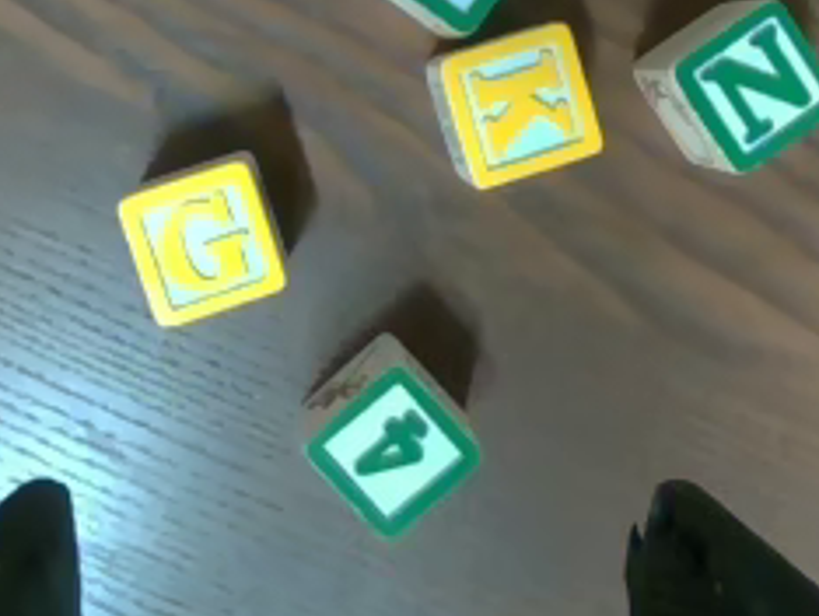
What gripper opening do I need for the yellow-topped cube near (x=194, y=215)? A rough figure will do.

Something like 3 cm.

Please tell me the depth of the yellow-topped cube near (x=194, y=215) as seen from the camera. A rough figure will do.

About 25 cm.

